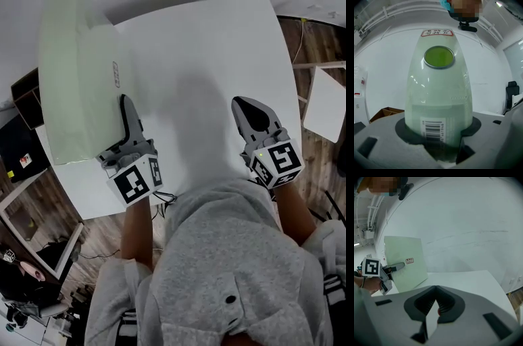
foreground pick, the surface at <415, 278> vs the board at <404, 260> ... The board at <404, 260>.
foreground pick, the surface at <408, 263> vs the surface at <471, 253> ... The surface at <408, 263>.
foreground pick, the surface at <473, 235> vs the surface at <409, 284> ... The surface at <409, 284>.
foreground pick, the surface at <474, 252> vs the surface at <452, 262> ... The surface at <474, 252>.
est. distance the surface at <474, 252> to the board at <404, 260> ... 61.5 centimeters.
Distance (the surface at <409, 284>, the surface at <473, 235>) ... 67.8 centimeters.
